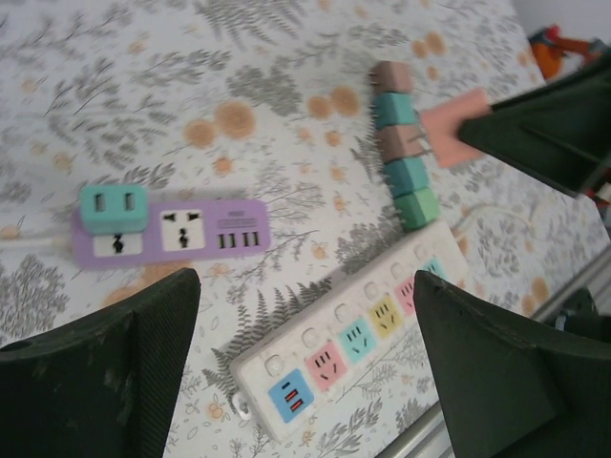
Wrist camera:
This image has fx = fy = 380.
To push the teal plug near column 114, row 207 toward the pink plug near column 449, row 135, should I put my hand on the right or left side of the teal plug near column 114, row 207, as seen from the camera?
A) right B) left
B) left
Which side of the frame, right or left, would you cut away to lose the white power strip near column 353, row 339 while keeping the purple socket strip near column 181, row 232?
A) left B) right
B) right
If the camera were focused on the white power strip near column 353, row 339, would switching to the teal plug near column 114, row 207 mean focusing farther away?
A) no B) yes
A) no
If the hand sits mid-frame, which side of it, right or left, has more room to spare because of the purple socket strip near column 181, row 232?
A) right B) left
A) right
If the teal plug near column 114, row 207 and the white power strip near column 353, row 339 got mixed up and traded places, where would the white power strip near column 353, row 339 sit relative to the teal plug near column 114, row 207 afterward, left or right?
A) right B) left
B) left
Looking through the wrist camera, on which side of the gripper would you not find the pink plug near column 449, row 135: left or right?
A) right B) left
B) left
